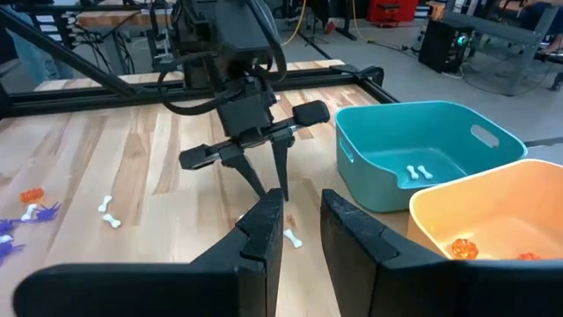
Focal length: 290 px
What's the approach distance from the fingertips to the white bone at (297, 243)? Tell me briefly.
Around 0.160 metres to go.
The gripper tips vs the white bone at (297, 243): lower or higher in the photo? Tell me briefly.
In the photo, the gripper tips appear higher than the white bone at (297, 243).
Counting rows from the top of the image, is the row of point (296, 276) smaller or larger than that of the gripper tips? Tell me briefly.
The row number is larger for point (296, 276).
